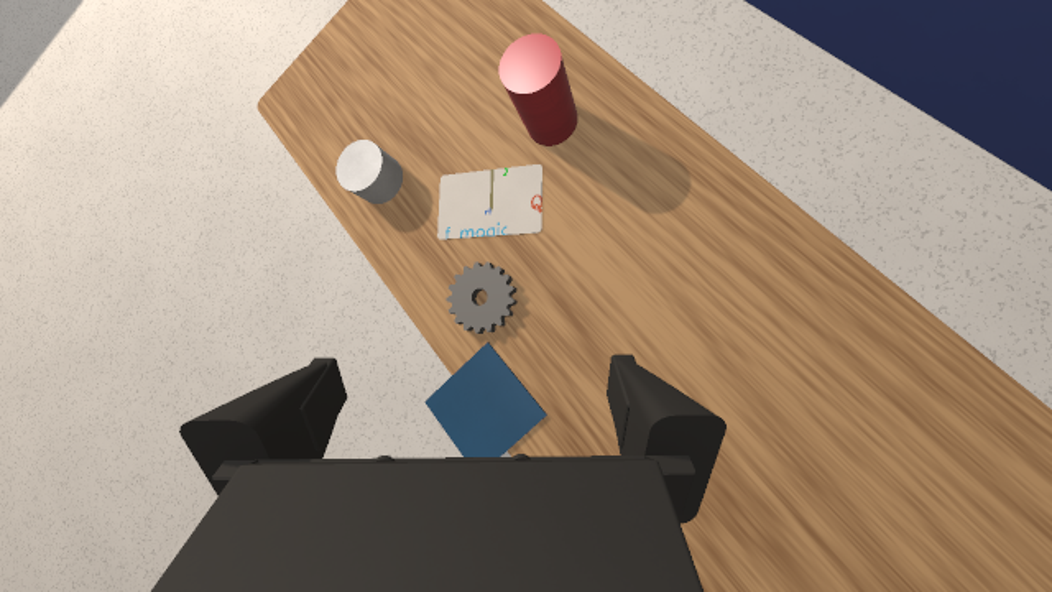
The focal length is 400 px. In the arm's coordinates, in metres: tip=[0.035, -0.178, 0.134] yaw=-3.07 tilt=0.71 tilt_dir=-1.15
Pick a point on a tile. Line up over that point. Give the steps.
Tile: at (485, 407)
Going straight down, the gripper lands at: (554, 365)
Error right in the picture ≈ -0.051 m
Error up in the picture ≈ -0.029 m
Picture right, in the arm's axes = (cos(yaw), sin(yaw)) = (cos(-3.07), sin(-3.07)) = (-0.997, -0.072)
Picture up, in the arm's axes = (-sin(yaw), cos(yaw)) = (0.072, -0.997)
Move = error right * picture right + error up * picture up = -0.051 * (-0.997, -0.072) + (-0.029) * (0.072, -0.997) = (0.049, 0.033) m
Goal = tip + move = (0.035, -0.178) + (0.049, 0.033) = (0.084, -0.145) m
Distance to move = sqrt(0.049^2 + 0.033^2) = 0.059 m
Lined up already (within 0.02 m)? 0.059 >= 0.02, so no
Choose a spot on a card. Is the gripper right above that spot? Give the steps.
Card: at (490, 203)
Going straight down, the gripper lands at: (554, 365)
Error right in the picture ≈ -0.049 m
Error up in the picture ≈ 0.125 m
Picture right, in the arm's axes = (cos(yaw), sin(yaw)) = (cos(-3.07), sin(-3.07)) = (-0.997, -0.072)
Picture up, in the arm's axes = (-sin(yaw), cos(yaw)) = (0.072, -0.997)
Move = error right * picture right + error up * picture up = -0.049 * (-0.997, -0.072) + 0.125 * (0.072, -0.997) = (0.058, -0.121) m
Goal = tip + move = (0.035, -0.178) + (0.058, -0.121) = (0.093, -0.299) m
Distance to move = sqrt(0.058^2 + (-0.121)^2) = 0.134 m
Lined up (within 0.02 m)? 0.134 >= 0.02, so no
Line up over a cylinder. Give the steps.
Cylinder: at (539, 87)
Going straight down, the gripper lands at: (554, 365)
Error right in the picture ≈ 0.008 m (as if seen from straight overhead; perspective puts the point's pixel left of the landing spot)
Error up in the picture ≈ 0.167 m
Picture right, in the arm's axes = (cos(yaw), sin(yaw)) = (cos(-3.07), sin(-3.07)) = (-0.997, -0.072)
Picture up, in the arm's axes = (-sin(yaw), cos(yaw)) = (0.072, -0.997)
Move = error right * picture right + error up * picture up = 0.008 * (-0.997, -0.072) + 0.167 * (0.072, -0.997) = (0.004, -0.167) m
Goal = tip + move = (0.035, -0.178) + (0.004, -0.167) = (0.039, -0.345) m
Distance to move = sqrt(0.004^2 + (-0.167)^2) = 0.167 m
Lined up already (within 0.02 m)? 0.167 >= 0.02, so no
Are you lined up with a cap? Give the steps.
Cap: at (369, 171)
Going straight down, the gripper lands at: (554, 365)
Error right in the picture ≈ -0.140 m
Error up in the picture ≈ 0.150 m
Picture right, in the arm's axes = (cos(yaw), sin(yaw)) = (cos(-3.07), sin(-3.07)) = (-0.997, -0.072)
Picture up, in the arm's axes = (-sin(yaw), cos(yaw)) = (0.072, -0.997)
Move = error right * picture right + error up * picture up = -0.140 * (-0.997, -0.072) + 0.150 * (0.072, -0.997) = (0.150, -0.139) m
Goal = tip + move = (0.035, -0.178) + (0.150, -0.139) = (0.185, -0.317) m
Distance to move = sqrt(0.150^2 + (-0.139)^2) = 0.205 m
Lined up (within 0.02 m)? 0.205 >= 0.02, so no
